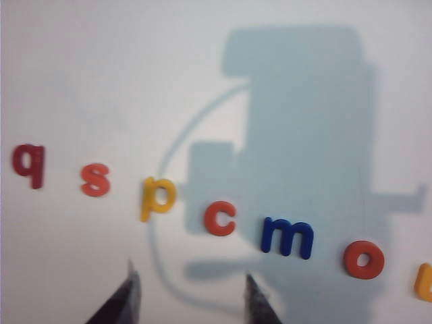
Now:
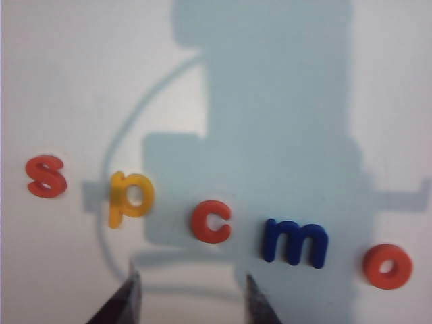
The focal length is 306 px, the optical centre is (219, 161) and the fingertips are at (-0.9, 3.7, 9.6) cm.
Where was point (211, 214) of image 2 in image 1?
[220, 212]
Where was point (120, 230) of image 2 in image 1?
[148, 224]
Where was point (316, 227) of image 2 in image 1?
[304, 225]
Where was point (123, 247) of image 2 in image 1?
[149, 238]
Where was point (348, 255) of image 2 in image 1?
[331, 249]
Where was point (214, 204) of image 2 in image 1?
[223, 204]
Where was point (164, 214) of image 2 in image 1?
[183, 212]
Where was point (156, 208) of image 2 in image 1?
[177, 207]
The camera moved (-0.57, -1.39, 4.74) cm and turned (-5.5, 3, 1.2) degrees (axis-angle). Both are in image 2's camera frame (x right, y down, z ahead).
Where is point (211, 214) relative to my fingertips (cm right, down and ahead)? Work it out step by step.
In image 1: (220, 212)
Lens distortion: small
With the camera's turn undone = (220, 212) rotated by (5.5, -3, -1.2) degrees = (205, 182)
Disparity in y = 182 - 214 = -32 px
Pixels from centre = 182 - 161 = 21 px
Depth = (focal length × move down - pixels from centre × move ahead) / disparity = (306 × (-1.39) - 21 × 4.74) / (-32) = (-425.34 - 99.54) / (-32) = -524.88 / (-32) = 16.4 cm
Right of the camera = (x - centre x) × depth / focal length = (211 - 219) × 16.4 / 306 = -0.4 cm
Down from the camera = (y - centre y) × depth / focal length = (214 - 161) × 16.4 / 306 = 2.8 cm
Offset = (right, down, depth) - fingertips = (-0.4, 2.8, 16.4) - (-0.9, 3.7, 9.6) = (0.5, -0.9, 6.8) cm
Is that point where the fingertips would close? no
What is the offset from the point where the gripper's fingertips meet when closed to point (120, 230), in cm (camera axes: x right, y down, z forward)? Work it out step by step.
In image 1: (148, 224)
Lens distortion: small
With the camera's turn undone = (148, 224) rotated by (5.5, -3, -1.2) degrees = (133, 196)
Disparity in y = 196 - 230 = -34 px
Pixels from centre = 196 - 161 = 35 px
Depth = (focal length × move down - pixels from centre × move ahead) / disparity = (306 × (-1.39) - 35 × 4.74) / (-34) = (-425.34 - 165.9) / (-34) = -591.24 / (-34) = 17.4 cm
Right of the camera = (x - centre x) × depth / focal length = (120 - 219) × 17.4 / 306 = -5.6 cm
Down from the camera = (y - centre y) × depth / focal length = (230 - 161) × 17.4 / 306 = 3.9 cm
Offset = (right, down, depth) - fingertips = (-5.6, 3.9, 17.4) - (-0.9, 3.7, 9.6) = (-4.7, 0.2, 7.8) cm
Is that point where the fingertips would close? no
